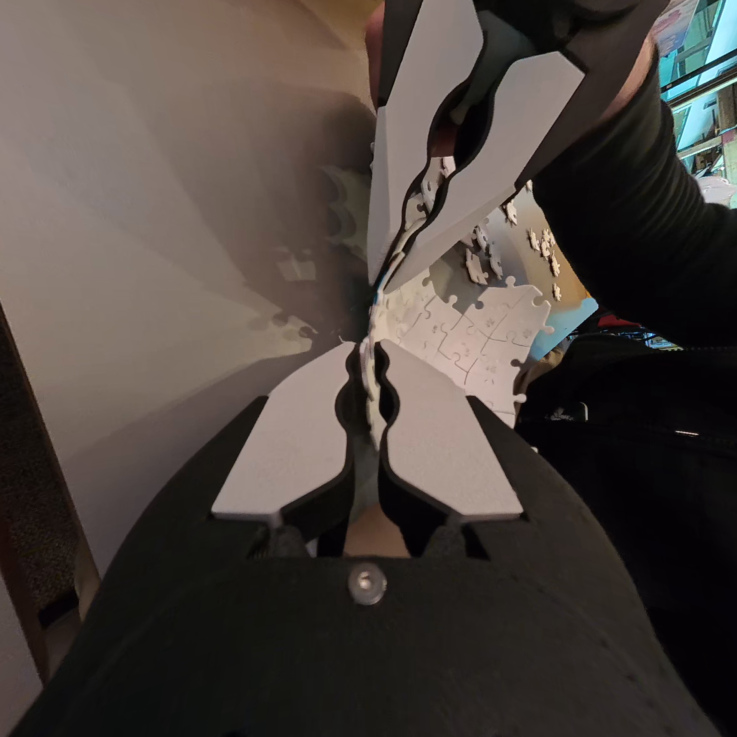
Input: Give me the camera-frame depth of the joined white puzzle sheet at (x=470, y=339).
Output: 0.194 m.
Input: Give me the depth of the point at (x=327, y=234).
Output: 0.157 m.
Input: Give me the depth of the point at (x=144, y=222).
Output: 0.100 m.
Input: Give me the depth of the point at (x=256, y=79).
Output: 0.136 m.
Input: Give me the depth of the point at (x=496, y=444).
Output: 0.078 m.
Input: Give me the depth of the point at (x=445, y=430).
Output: 0.082 m.
